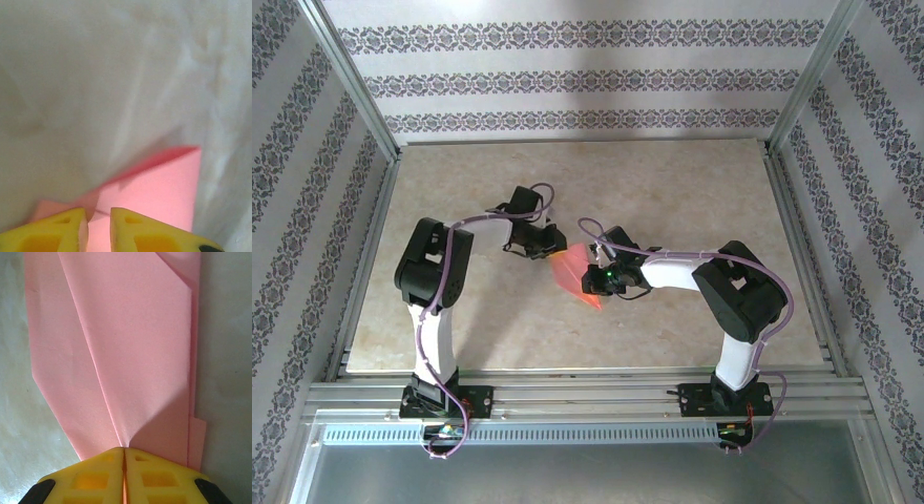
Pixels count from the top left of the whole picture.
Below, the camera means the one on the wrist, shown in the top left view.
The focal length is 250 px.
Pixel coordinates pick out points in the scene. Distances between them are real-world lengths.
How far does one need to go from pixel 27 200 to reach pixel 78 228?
18 mm

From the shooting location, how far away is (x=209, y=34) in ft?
0.396

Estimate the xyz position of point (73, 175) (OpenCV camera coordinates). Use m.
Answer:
(-0.018, 0.017, 0.085)

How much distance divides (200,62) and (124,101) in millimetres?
49

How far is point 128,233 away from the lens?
0.232ft

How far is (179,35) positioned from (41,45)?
61 mm

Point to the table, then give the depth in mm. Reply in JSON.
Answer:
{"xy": [23, 68], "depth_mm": 65}

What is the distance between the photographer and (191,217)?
0.152 m

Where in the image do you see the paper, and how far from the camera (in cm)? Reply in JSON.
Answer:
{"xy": [163, 190], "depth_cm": 12.5}

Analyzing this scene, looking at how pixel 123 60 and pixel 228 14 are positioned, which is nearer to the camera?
pixel 123 60

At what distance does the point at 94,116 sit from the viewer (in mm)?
86

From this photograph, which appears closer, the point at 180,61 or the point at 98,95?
the point at 98,95

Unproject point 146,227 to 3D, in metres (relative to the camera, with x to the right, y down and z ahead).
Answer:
(0.006, 0.030, 0.075)

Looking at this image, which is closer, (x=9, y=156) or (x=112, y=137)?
(x=9, y=156)

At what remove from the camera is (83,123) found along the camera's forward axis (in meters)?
0.083

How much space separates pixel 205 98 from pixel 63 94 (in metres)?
0.082

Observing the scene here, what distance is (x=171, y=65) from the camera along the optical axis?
107 millimetres

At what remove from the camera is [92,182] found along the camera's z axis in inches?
3.63

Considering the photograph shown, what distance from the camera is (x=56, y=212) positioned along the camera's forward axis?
84 millimetres
